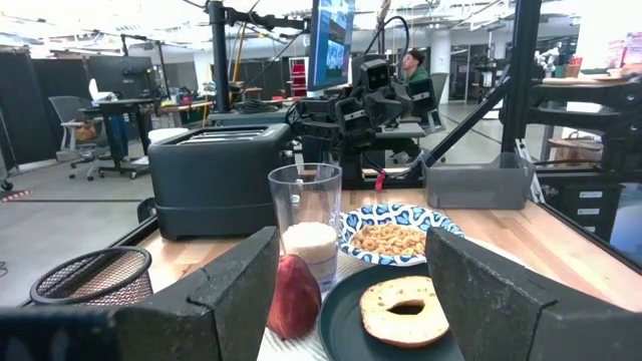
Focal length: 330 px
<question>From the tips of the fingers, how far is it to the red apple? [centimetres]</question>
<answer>approximately 23.4 cm</answer>
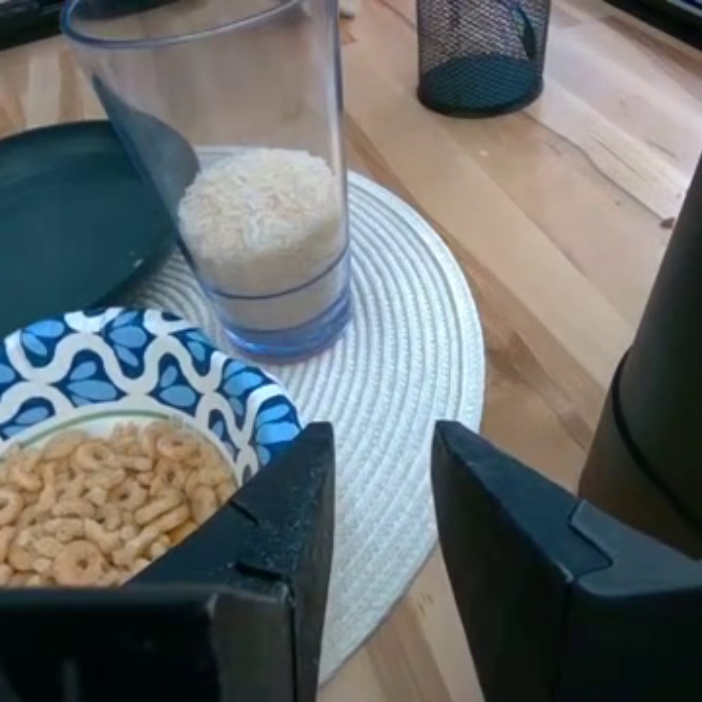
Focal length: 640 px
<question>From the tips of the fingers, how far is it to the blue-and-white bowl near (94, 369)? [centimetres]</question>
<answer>approximately 18.5 cm</answer>
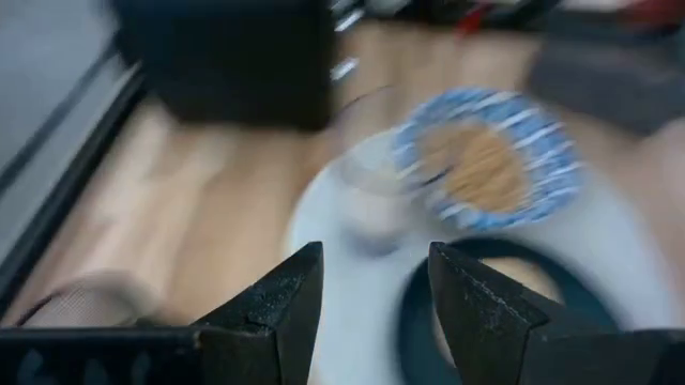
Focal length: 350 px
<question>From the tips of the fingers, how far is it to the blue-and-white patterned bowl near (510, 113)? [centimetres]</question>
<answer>approximately 36.3 cm</answer>
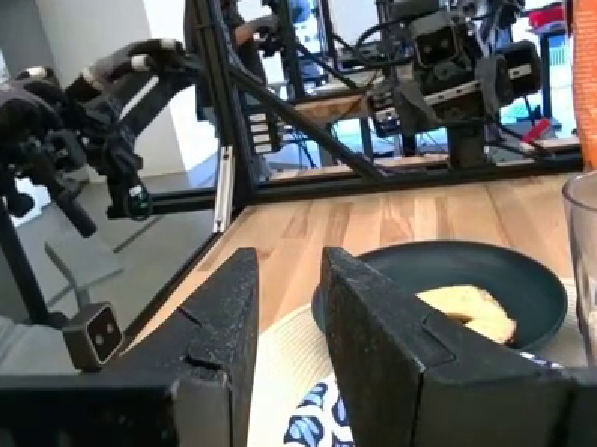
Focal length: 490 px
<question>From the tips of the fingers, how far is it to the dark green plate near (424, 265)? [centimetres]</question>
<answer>approximately 39.5 cm</answer>
